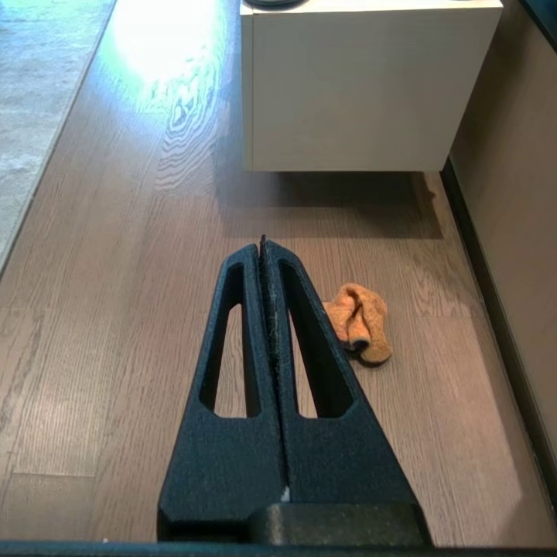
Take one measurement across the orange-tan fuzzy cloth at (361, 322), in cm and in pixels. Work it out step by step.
True size ≈ 13.9 cm
Opposite edges: (343, 285), (382, 362)
Size in pixels = √((382 - 343)² + (362 - 285)²) = 86 px
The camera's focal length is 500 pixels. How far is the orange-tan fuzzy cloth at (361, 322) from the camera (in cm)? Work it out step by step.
Depth = focal length · true size / size in pixels = 500 · 13.9 / 86 = 80.8 cm
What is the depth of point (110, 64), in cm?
146.0
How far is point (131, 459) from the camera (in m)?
0.74
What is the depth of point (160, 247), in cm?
99.9
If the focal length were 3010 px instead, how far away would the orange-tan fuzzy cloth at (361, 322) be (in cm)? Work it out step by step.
Depth = focal length · true size / size in pixels = 3010 · 13.9 / 86 = 486.5 cm
